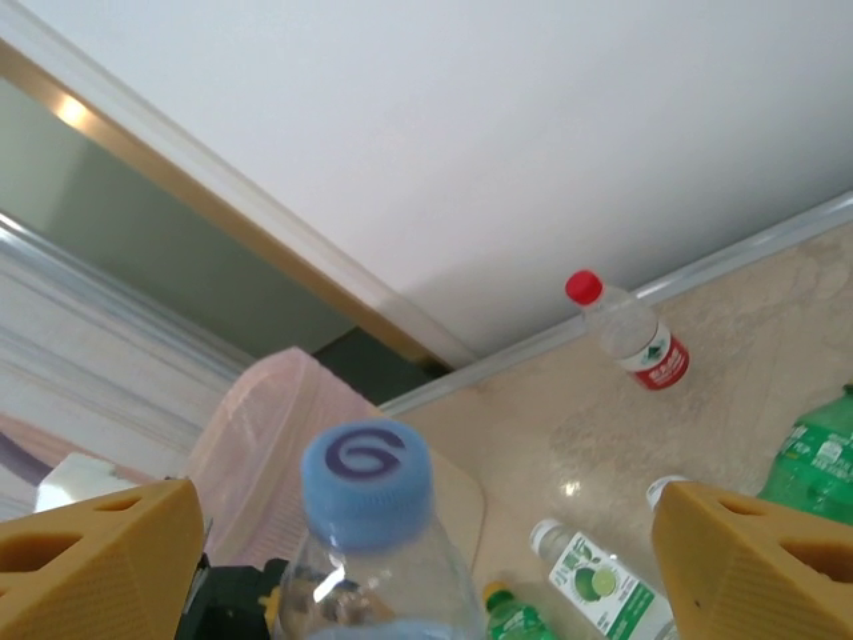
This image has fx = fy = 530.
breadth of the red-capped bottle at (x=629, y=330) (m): 0.058
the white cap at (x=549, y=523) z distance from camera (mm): 532
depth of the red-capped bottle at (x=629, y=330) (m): 0.503
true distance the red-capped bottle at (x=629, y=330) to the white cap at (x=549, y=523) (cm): 21.1
